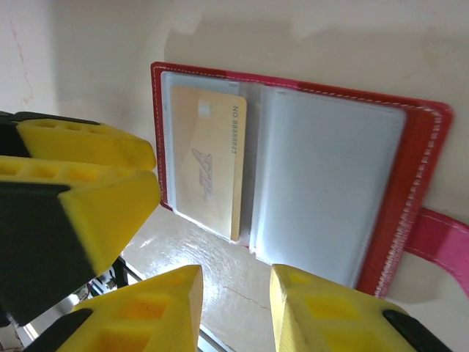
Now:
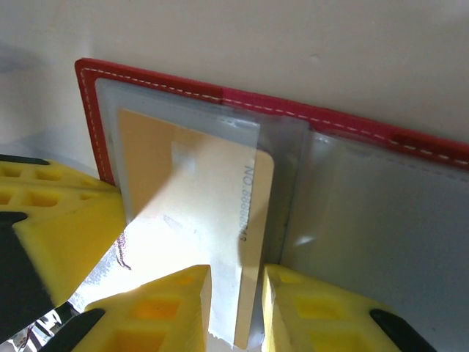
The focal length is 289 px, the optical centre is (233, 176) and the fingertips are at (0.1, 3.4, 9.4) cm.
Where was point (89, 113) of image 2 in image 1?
[155, 94]
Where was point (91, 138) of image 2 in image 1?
[154, 110]
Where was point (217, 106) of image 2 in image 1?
[222, 79]
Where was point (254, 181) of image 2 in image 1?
[238, 114]
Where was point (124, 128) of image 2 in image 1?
[175, 98]
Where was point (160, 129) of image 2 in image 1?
[193, 95]
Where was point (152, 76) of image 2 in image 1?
[191, 68]
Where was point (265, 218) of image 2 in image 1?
[244, 136]
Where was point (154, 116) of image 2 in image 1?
[190, 88]
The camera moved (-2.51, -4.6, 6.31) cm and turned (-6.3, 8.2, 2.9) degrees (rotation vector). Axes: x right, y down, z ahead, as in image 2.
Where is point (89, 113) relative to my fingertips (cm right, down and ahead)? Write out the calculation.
Same point in image 1: (155, 94)
Lens distortion: small
Corrected for the turn = (155, 94) rotated by (6.3, -8.2, -2.9) degrees = (99, 58)
Parallax in y = 58 − 113 = -55 px
Pixels from centre = 58 − 176 = -118 px
Depth = (focal length × move down − pixels from centre × move ahead) ÷ parallax = (289 × (-4.6) − (-118) × 6.31) ÷ (-55) = (-1329.4 − (-744.58)) ÷ (-55) = -584.82 ÷ (-55) = 10.6 cm
Right of the camera = (x − centre x) × depth ÷ focal length = (89 − 233) × 10.6 ÷ 289 = -5.3 cm
Down from the camera = (y − centre y) × depth ÷ focal length = (113 − 176) × 10.6 ÷ 289 = -2.3 cm
Offset = (right, down, depth) − fingertips = (-5.3, -2.3, 10.6) − (0.1, 3.4, 9.4) = (-5.4, -5.7, 1.2) cm
If I closed now, would that point be between the fingertips? no
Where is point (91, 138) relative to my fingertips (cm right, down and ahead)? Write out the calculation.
Same point in image 1: (154, 110)
Lens distortion: small
Corrected for the turn = (154, 110) rotated by (6.3, -8.2, -2.9) degrees = (99, 77)
Parallax in y = 77 − 138 = -61 px
Pixels from centre = 77 − 176 = -99 px
Depth = (focal length × move down − pixels from centre × move ahead) ÷ parallax = (289 × (-4.6) − (-99) × 6.31) ÷ (-61) = (-1329.4 − (-624.69)) ÷ (-61) = -704.71 ÷ (-61) = 11.6 cm
Right of the camera = (x − centre x) × depth ÷ focal length = (91 − 233) × 11.6 ÷ 289 = -5.7 cm
Down from the camera = (y − centre y) × depth ÷ focal length = (138 − 176) × 11.6 ÷ 289 = -1.5 cm
Offset = (right, down, depth) − fingertips = (-5.7, -1.5, 11.6) − (0.1, 3.4, 9.4) = (-5.8, -4.9, 2.2) cm
If I closed now, would that point be between the fingertips? no
